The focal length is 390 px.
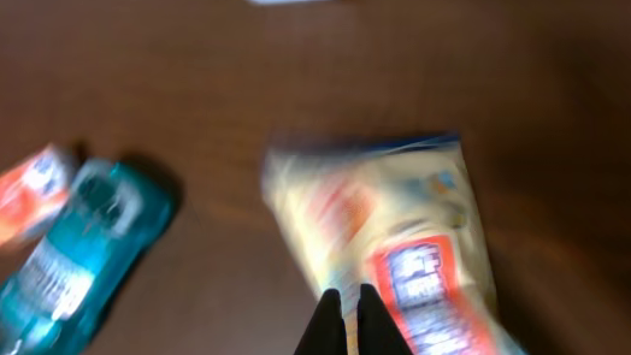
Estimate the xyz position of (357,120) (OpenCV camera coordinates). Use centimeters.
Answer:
(3.1, -4.2, 28.9)

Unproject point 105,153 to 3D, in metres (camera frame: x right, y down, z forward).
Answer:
(-0.176, -0.020, 0.337)

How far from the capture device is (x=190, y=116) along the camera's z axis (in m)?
0.326

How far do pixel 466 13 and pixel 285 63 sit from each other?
0.144 m

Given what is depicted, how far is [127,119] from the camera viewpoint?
340 mm

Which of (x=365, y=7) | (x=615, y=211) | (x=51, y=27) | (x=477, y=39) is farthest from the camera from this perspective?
(x=51, y=27)

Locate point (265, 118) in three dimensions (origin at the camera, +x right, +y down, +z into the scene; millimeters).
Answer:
(-38, -46, 309)

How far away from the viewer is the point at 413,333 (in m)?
0.201

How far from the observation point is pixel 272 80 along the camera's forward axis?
12.42 inches

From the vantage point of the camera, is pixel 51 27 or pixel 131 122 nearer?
pixel 131 122

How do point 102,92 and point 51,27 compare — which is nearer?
point 102,92

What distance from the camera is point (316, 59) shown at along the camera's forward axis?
1.019 ft

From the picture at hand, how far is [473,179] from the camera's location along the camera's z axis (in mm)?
258

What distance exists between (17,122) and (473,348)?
417mm

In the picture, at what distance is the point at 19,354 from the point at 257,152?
0.689ft

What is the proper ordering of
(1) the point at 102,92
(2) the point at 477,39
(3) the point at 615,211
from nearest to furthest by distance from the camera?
(3) the point at 615,211, (2) the point at 477,39, (1) the point at 102,92

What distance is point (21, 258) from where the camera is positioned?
331 millimetres

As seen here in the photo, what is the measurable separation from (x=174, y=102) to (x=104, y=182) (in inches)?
3.42

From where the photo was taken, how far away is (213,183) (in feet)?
1.002

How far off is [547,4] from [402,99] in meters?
0.127

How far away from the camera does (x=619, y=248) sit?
0.744 ft

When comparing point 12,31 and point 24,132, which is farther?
point 12,31

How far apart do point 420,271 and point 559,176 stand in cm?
12.3
